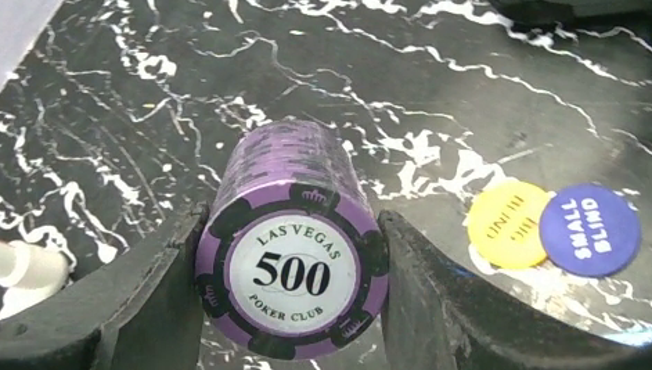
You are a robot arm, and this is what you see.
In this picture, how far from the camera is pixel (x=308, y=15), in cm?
44.7 centimetres

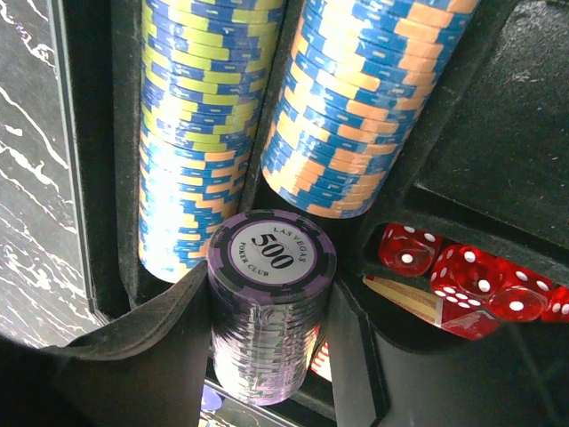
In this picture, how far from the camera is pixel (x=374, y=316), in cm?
8.8 centimetres

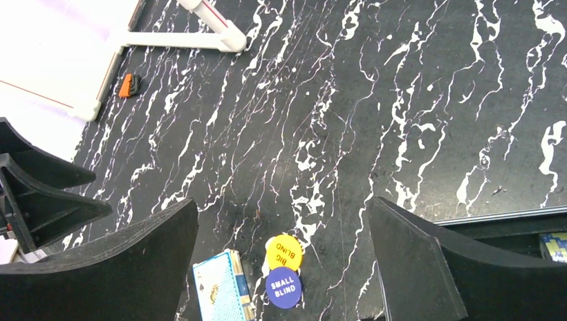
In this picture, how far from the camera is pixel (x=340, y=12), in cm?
42.8 centimetres

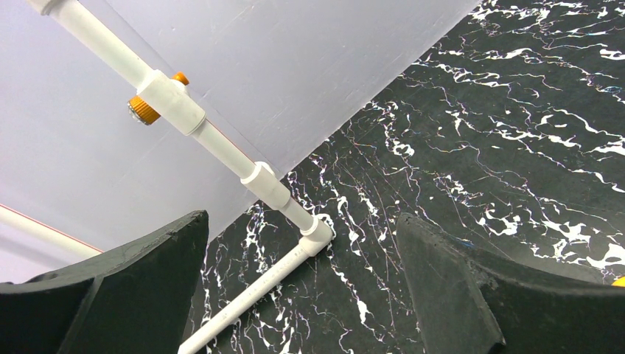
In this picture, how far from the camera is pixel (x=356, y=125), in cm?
62.5 centimetres

